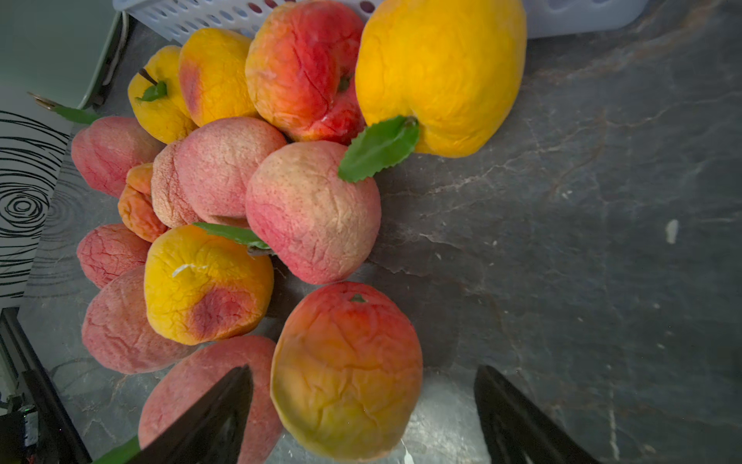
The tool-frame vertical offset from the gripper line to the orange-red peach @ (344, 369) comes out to 0.007 m up.
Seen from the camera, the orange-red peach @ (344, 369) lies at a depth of 0.090 m.
